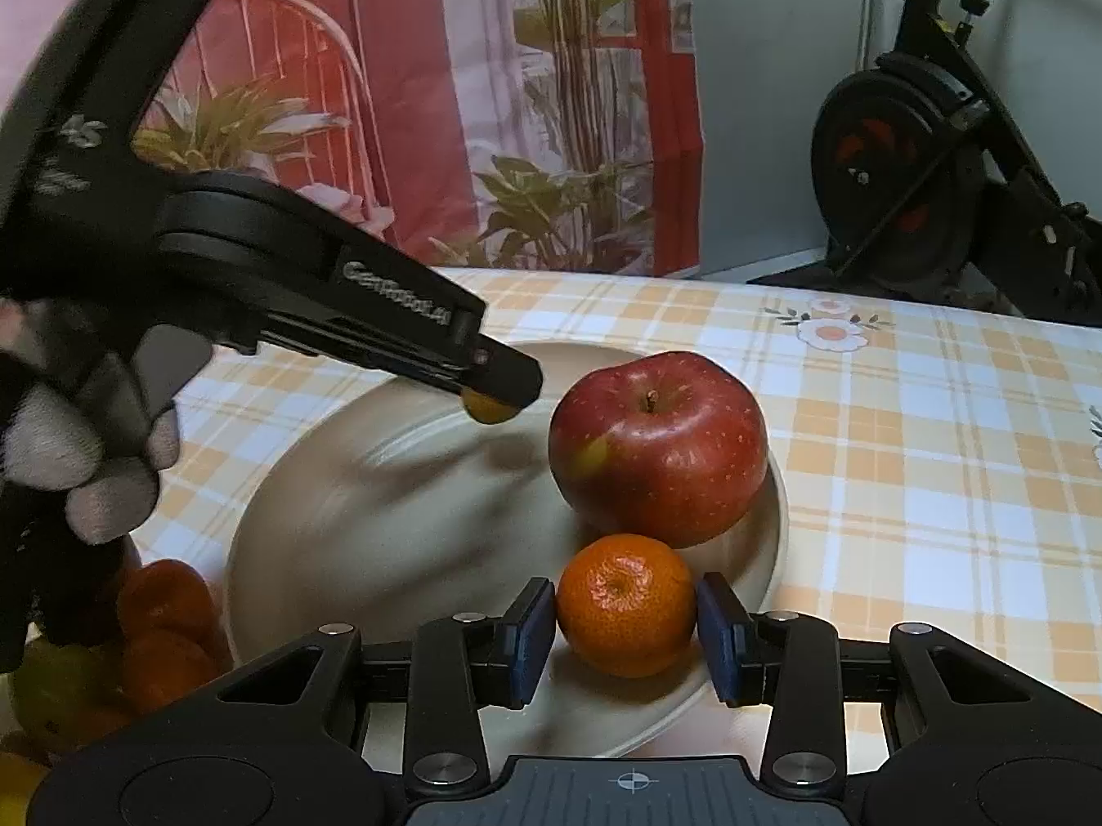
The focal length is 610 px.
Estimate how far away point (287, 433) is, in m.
0.282
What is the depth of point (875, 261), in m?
1.207
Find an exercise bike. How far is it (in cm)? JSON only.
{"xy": [910, 205], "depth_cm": 104.3}
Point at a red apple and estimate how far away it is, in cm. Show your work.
Position in the image: (660, 441)
Edge pixels: (557, 481), (764, 425)
Span in the image = sqrt((764 - 557)^2 + (481 - 425)^2) = 214 px
Physical span ≈ 6.4 cm
Distance = focal length * physical span / span in the image = 610 * 6.4 / 214 = 18.2 cm
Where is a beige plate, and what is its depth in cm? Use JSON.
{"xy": [401, 515], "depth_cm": 22.7}
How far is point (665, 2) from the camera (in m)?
0.714
